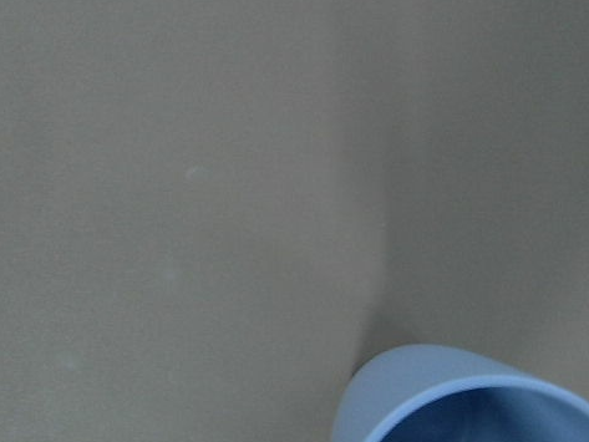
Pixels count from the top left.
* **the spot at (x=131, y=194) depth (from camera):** 224 millimetres
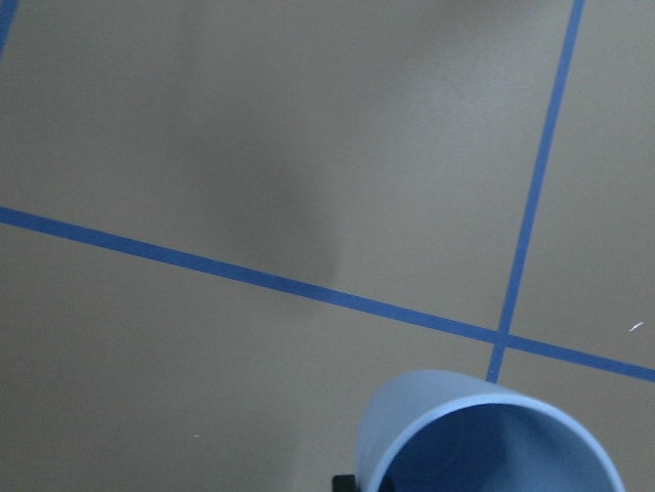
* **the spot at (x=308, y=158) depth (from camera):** 343 millimetres
